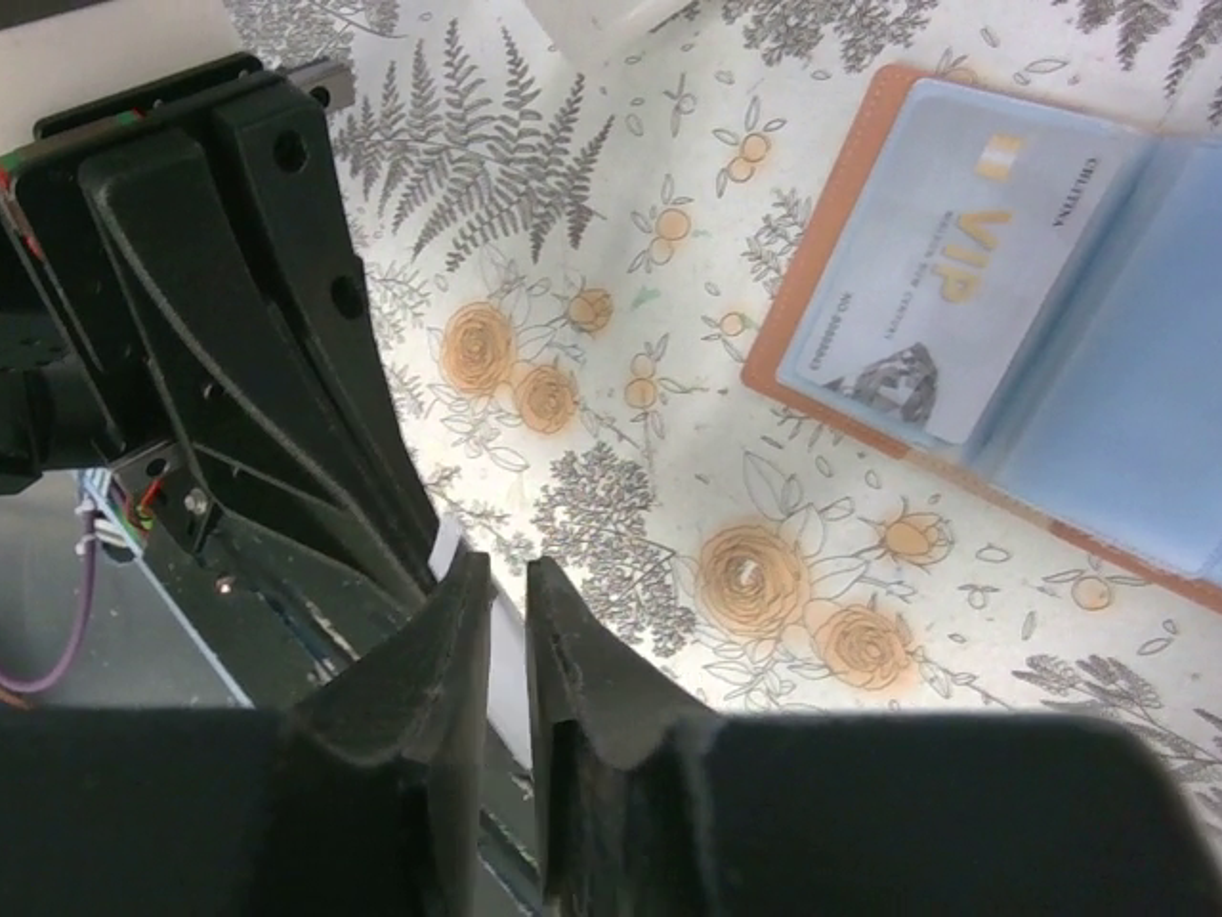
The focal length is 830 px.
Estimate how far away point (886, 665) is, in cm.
25.9
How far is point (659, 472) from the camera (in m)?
0.303
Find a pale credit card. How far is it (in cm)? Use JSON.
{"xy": [995, 176], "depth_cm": 22.4}
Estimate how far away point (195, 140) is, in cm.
15.9
